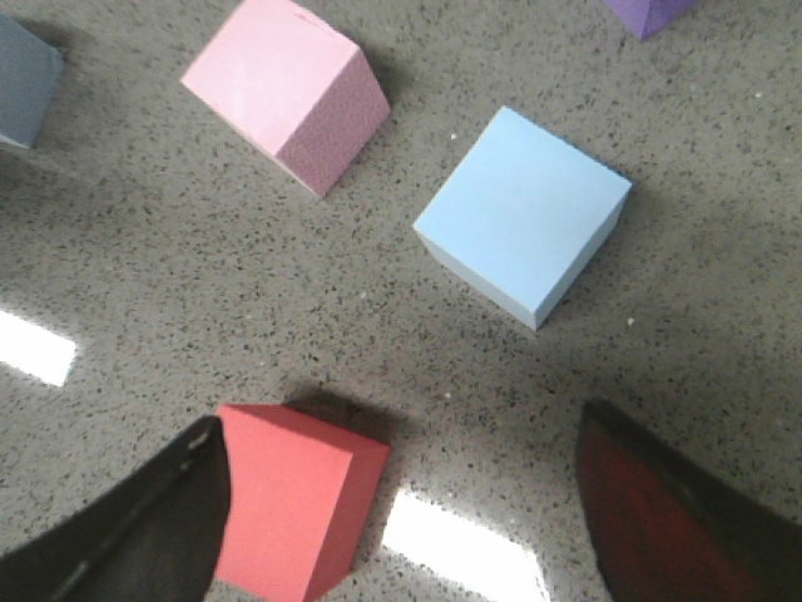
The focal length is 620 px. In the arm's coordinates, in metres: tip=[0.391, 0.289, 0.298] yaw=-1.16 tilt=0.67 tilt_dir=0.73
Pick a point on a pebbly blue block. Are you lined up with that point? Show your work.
Pebbly blue block: at (31, 65)
Going straight down, the gripper lands at: (508, 456)
Offset right in the picture: about -0.252 m
Offset up in the picture: about 0.223 m
Picture right, in the arm's axes = (cos(yaw), sin(yaw)) = (cos(-1.16), sin(-1.16)) = (0.399, -0.917)
Picture up, in the arm's axes = (-sin(yaw), cos(yaw)) = (0.917, 0.399)
Move = offset right * picture right + offset up * picture up = -0.252 * (0.399, -0.917) + 0.223 * (0.917, 0.399) = (0.104, 0.320) m
New position = tip + move = (0.391, 0.289) + (0.104, 0.320) = (0.495, 0.609) m
Length of the move = sqrt(0.104^2 + 0.320^2) = 0.336 m
Lined up (within 0.02 m)? 0.336 >= 0.02, so no
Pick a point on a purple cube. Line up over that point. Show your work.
Purple cube: at (642, 25)
Going straight down, the gripper lands at: (508, 456)
Offset right in the picture: about 0.077 m
Offset up in the picture: about 0.191 m
Picture right, in the arm's axes = (cos(yaw), sin(yaw)) = (cos(-1.16), sin(-1.16)) = (0.399, -0.917)
Picture up, in the arm's axes = (-sin(yaw), cos(yaw)) = (0.917, 0.399)
Move = offset right * picture right + offset up * picture up = 0.077 * (0.399, -0.917) + 0.191 * (0.917, 0.399) = (0.206, 0.006) m
New position = tip + move = (0.391, 0.289) + (0.206, 0.006) = (0.597, 0.295) m
Length of the move = sqrt(0.206^2 + 0.006^2) = 0.206 m
Lined up already (within 0.02 m)? 0.206 >= 0.02, so no
